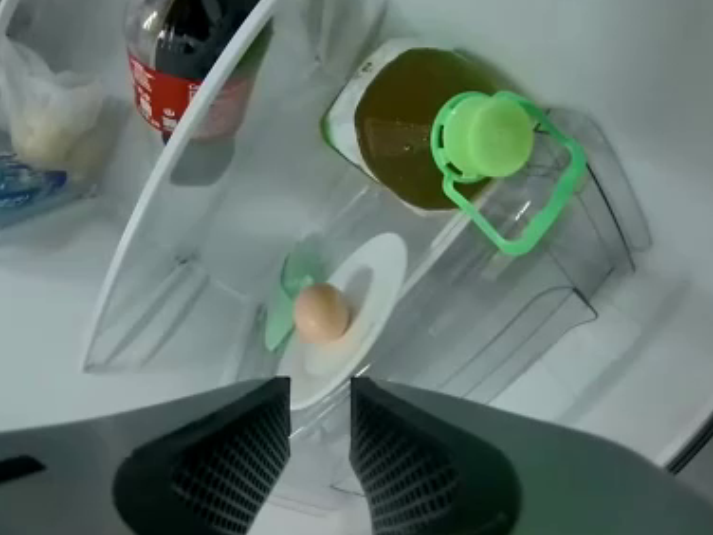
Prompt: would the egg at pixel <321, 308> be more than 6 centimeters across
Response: no

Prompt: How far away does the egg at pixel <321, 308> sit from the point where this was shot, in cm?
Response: 19.4

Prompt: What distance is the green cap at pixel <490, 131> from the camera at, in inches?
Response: 3.6

